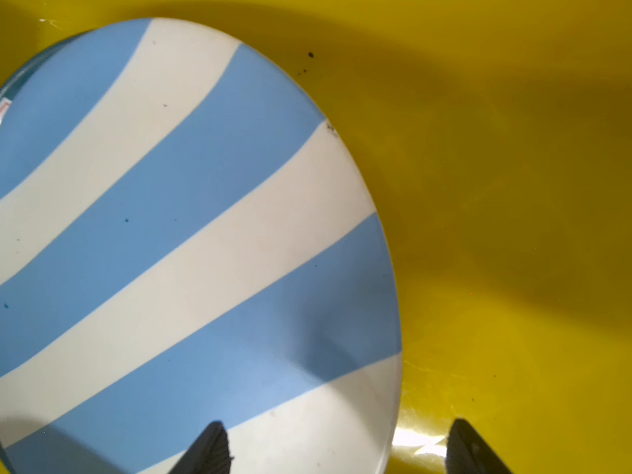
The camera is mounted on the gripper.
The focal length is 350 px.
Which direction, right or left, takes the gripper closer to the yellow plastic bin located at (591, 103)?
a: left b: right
b
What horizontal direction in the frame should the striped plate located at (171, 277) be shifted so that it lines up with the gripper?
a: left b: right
b
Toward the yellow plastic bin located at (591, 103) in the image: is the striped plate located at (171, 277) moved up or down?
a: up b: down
a
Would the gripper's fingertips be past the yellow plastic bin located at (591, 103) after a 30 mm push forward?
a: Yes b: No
b
